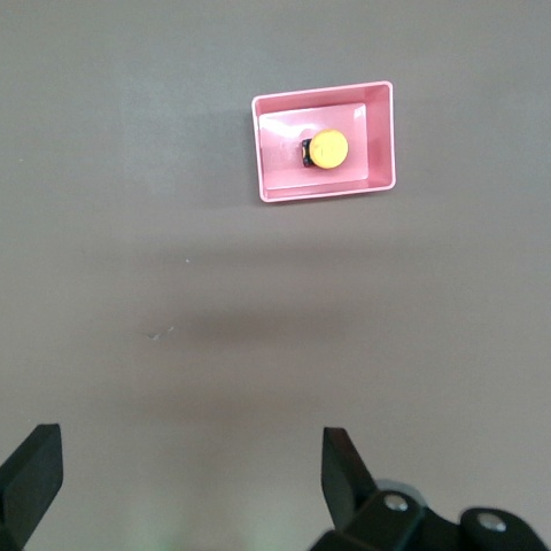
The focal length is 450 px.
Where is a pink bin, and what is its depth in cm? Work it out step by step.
Pixel: (358, 109)
Opposite edges: (257, 148), (392, 135)
Size in the image = √((392 - 257)² + (148 - 135)²) = 136 px
True size ≈ 15.2 cm
Distance from the camera = focal length · true size / size in the image = 450 · 15.2 / 136 = 50.3 cm
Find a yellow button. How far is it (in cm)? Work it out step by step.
Pixel: (328, 146)
Opposite edges: (309, 148), (348, 148)
Size in the image = 348 - 309 = 39 px
True size ≈ 4.0 cm
Distance from the camera = focal length · true size / size in the image = 450 · 4.0 / 39 = 46.2 cm
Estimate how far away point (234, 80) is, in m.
0.516
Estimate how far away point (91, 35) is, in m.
0.508
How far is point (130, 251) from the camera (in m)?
0.564
